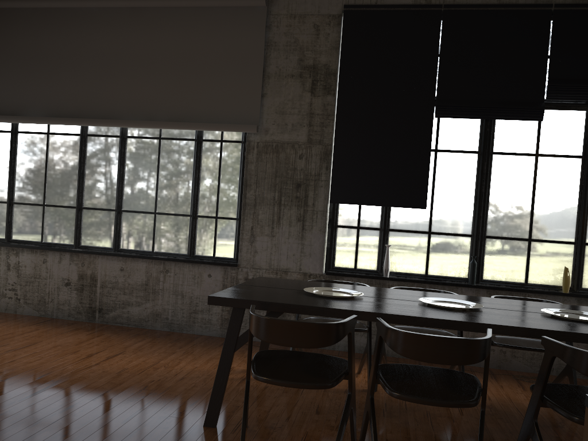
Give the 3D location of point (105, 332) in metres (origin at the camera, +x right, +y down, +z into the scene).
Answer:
(-2.46, 1.25, 6.65)

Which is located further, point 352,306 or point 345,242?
point 345,242

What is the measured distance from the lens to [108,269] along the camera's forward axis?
7094 mm

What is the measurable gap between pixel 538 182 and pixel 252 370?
4.53 metres

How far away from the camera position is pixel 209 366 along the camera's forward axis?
17.9 feet

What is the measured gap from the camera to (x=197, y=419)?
13.2ft

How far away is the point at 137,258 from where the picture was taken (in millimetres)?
6962

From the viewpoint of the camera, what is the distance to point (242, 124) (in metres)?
6.57

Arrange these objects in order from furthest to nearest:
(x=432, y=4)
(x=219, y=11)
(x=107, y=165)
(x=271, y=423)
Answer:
(x=107, y=165), (x=219, y=11), (x=432, y=4), (x=271, y=423)

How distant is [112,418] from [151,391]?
2.17 ft

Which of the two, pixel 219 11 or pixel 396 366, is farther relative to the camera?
pixel 219 11

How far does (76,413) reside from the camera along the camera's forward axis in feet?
13.0

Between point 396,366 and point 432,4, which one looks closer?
point 396,366

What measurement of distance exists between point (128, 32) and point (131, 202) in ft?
7.61

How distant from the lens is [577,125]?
6.10 metres

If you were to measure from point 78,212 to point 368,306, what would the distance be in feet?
16.5

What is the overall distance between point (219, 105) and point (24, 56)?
301 centimetres

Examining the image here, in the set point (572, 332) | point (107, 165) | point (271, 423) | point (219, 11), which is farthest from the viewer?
point (107, 165)

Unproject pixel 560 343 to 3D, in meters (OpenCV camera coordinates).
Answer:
(1.62, 0.65, 3.10)

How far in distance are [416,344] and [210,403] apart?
67.8 inches

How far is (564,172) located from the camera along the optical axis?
613 centimetres

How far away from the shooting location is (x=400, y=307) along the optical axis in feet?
13.1

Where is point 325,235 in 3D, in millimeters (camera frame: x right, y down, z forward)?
(411, -23, 6565)
